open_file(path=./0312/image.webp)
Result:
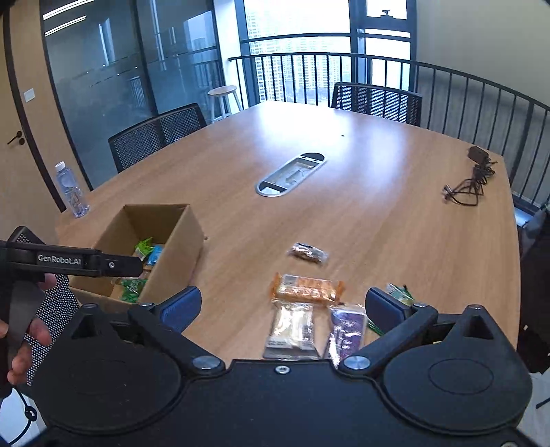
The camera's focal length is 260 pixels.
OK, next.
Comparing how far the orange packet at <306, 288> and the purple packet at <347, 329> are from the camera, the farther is the orange packet.
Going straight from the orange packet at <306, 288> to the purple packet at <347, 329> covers 9 cm.
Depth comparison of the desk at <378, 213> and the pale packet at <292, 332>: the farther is the desk.
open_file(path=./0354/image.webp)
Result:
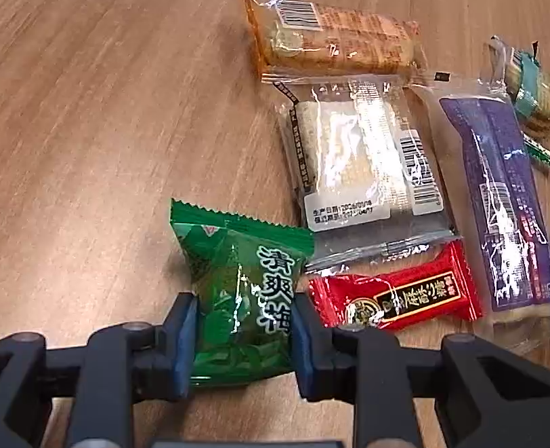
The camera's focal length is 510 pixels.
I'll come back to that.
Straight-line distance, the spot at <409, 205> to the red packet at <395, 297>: 4 cm.
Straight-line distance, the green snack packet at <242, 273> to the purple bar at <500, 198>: 13 cm.
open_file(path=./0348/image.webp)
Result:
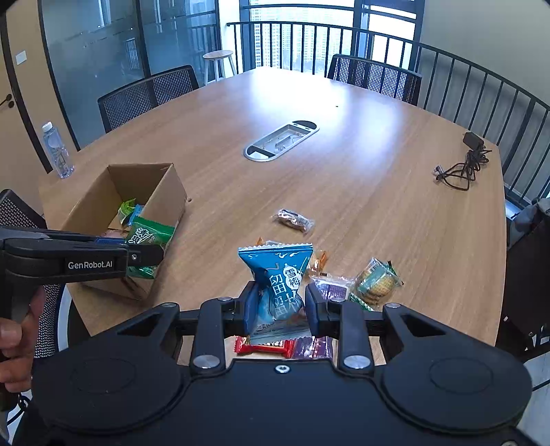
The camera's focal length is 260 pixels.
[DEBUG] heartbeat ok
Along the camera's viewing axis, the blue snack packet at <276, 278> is 13 cm out.
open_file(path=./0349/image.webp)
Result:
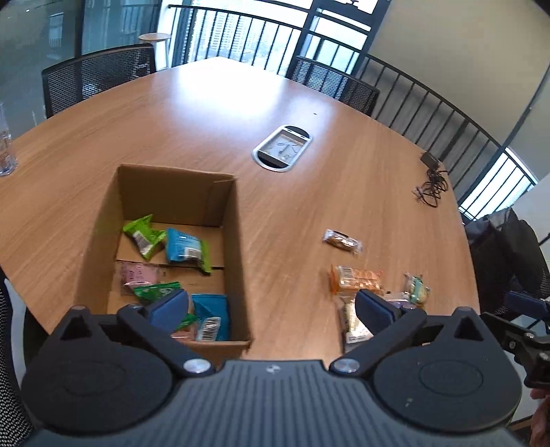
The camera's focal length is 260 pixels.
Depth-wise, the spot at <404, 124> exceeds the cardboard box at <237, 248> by 134 cm.
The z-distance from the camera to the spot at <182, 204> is 33 cm.
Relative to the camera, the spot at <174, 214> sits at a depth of 34 cm.
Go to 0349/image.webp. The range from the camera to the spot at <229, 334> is 26 cm.
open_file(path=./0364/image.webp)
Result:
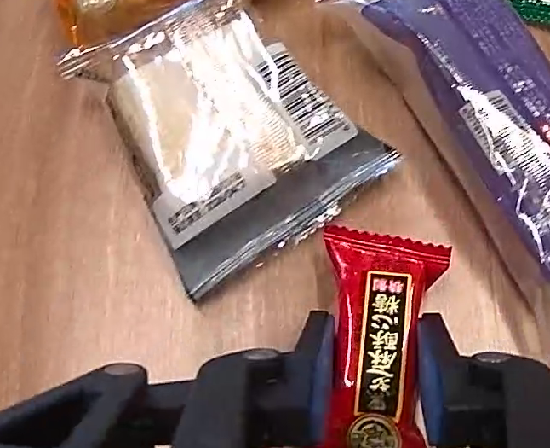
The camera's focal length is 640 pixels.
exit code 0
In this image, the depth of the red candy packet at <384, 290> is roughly 15 cm.
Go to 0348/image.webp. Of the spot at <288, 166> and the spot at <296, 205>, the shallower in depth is the spot at <296, 205>.
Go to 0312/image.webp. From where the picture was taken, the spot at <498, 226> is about 44 cm away.
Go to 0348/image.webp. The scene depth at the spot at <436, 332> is 7 cm.
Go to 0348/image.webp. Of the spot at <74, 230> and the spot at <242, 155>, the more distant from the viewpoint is the spot at <242, 155>.
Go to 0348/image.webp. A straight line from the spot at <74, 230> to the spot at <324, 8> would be 231 cm long.
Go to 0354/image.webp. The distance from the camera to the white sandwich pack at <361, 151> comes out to 21 cm.
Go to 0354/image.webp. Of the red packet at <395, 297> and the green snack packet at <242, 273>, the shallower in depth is the green snack packet.
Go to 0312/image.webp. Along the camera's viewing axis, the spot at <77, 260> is 15 cm out.
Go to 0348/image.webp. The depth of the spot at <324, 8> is 154 cm.
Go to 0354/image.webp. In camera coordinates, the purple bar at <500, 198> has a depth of 21 cm.
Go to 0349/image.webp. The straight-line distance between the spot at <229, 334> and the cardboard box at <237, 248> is 10 cm.
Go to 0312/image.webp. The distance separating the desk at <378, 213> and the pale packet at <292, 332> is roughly 32 cm.
